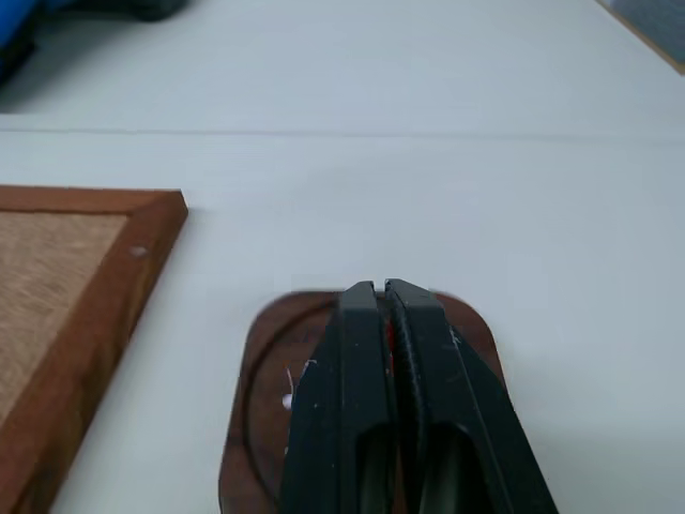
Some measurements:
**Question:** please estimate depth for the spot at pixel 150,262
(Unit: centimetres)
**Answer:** 16.2 centimetres

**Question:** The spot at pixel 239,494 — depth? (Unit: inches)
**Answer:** 3.8 inches

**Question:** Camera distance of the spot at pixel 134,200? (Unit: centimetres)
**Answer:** 18.0 centimetres

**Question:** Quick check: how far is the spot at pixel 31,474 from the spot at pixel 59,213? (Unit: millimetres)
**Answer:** 110 millimetres

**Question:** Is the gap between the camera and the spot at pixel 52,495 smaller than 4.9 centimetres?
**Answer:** no

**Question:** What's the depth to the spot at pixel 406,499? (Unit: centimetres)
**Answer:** 6.7 centimetres

